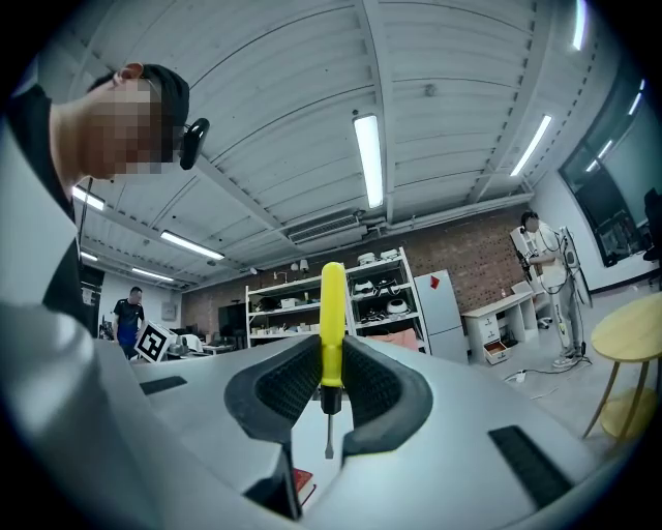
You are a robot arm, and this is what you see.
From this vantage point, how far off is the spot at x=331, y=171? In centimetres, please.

188.5

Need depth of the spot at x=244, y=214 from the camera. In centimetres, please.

236.3

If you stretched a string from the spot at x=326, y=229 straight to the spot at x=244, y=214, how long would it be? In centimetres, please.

141.3

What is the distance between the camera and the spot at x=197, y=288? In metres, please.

4.616

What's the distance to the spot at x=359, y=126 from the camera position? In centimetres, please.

104.9

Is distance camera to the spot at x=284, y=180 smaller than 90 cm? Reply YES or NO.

NO

